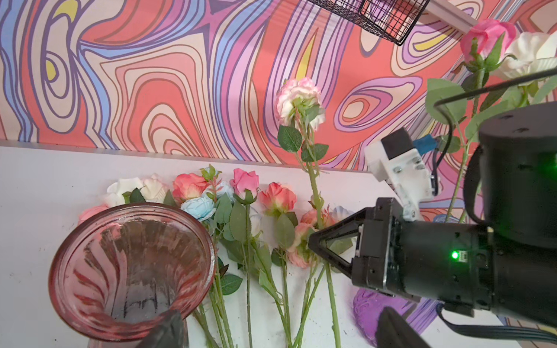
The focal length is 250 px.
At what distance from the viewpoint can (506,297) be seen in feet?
0.498

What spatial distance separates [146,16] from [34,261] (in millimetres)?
398

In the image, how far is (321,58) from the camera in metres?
0.599

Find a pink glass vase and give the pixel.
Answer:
(131, 265)

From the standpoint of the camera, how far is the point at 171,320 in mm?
83

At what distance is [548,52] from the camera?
330 millimetres

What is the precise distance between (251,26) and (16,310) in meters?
0.546

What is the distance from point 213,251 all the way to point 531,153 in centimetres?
20.1

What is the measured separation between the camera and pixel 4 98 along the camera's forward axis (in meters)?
0.442

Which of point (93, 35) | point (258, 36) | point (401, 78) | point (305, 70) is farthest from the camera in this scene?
point (401, 78)

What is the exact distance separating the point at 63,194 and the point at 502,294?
0.572 m

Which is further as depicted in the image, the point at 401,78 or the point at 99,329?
the point at 401,78

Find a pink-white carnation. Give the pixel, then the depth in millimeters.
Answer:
(300, 94), 345 millimeters

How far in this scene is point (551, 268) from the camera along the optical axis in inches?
5.52

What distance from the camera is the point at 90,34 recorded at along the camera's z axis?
43.4cm

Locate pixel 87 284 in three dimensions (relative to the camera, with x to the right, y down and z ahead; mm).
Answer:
(-130, 71, 166)

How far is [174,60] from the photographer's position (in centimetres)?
50.0

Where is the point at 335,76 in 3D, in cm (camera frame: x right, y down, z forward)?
(14.4, -22.9, 64.0)
